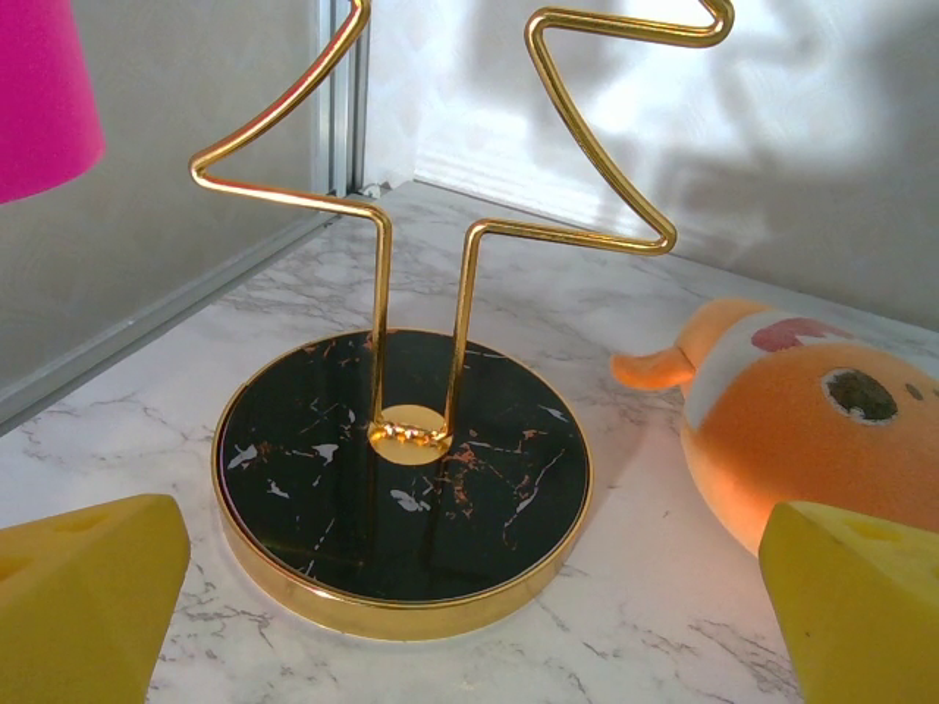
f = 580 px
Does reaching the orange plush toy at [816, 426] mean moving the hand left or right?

right

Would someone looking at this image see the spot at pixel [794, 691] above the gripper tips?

no

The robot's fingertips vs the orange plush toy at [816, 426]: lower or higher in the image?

lower

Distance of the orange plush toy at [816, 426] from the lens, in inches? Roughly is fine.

7

